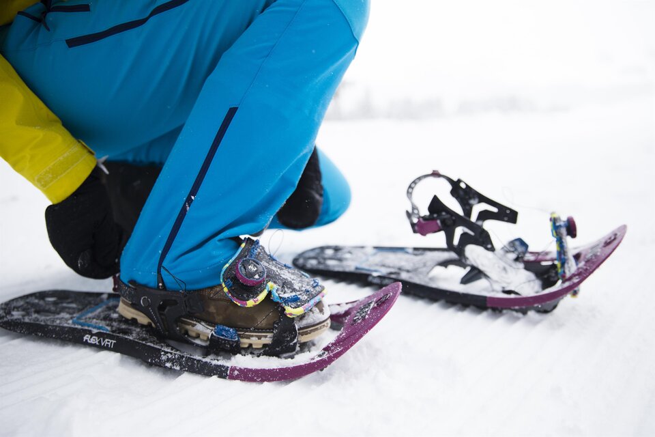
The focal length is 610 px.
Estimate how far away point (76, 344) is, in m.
0.86
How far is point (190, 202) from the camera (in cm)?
78.7
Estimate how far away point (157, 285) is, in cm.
82.6
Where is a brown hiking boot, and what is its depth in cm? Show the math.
Pixel: (237, 306)
Edge pixels: (118, 310), (327, 306)
Size in the image = sqrt((327 - 118)**2 + (310 - 306)**2) = 209 px
Physical size ~ 27.8 cm
Depth = focal length * physical size / size in the image = 610 * 27.8 / 209 = 81.1 cm
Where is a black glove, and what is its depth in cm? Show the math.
Pixel: (86, 231)
Edge pixels: (80, 186), (96, 278)
Size in the image = sqrt((96 - 80)**2 + (278 - 186)**2) = 93 px
Physical size ~ 14.0 cm
Depth = focal length * physical size / size in the image = 610 * 14.0 / 93 = 91.8 cm
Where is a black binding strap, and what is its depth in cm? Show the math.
Pixel: (455, 218)
Edge pixels: (411, 206), (515, 222)
Size in the image = sqrt((515 - 411)**2 + (222 - 206)**2) = 105 px
Physical size ~ 18.9 cm
Depth = focal length * physical size / size in the image = 610 * 18.9 / 105 = 109.8 cm
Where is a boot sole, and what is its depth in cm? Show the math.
Pixel: (207, 328)
Edge pixels: (117, 310), (320, 334)
Size in the image = sqrt((320 - 117)**2 + (334 - 310)**2) = 204 px
Physical size ~ 27.6 cm
Depth = focal length * physical size / size in the image = 610 * 27.6 / 204 = 82.5 cm
